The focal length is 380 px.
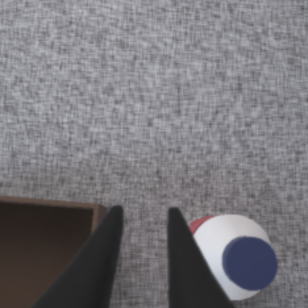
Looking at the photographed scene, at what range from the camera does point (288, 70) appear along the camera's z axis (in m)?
0.405

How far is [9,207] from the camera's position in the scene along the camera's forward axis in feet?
1.206

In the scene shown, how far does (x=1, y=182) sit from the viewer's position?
0.374 metres

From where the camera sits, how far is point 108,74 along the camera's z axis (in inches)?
15.63

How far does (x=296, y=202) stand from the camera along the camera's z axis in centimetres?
38.1

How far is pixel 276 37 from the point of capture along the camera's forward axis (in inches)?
16.17

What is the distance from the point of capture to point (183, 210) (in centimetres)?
37.6
